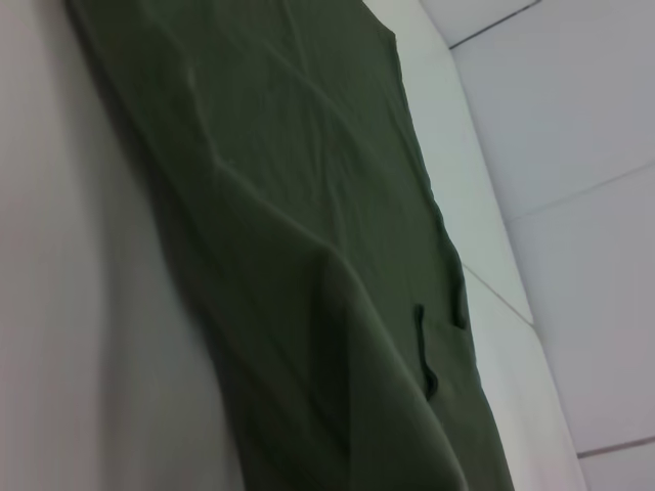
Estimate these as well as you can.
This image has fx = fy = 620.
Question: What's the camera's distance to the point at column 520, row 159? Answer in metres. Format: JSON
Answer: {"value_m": 1.058}

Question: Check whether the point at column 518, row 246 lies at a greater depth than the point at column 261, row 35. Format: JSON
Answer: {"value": true}

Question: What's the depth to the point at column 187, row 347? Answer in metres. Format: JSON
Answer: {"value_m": 0.267}

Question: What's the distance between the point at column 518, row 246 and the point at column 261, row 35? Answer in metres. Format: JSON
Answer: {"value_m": 0.691}

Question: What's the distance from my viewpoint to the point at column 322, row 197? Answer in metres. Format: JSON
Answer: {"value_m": 0.432}

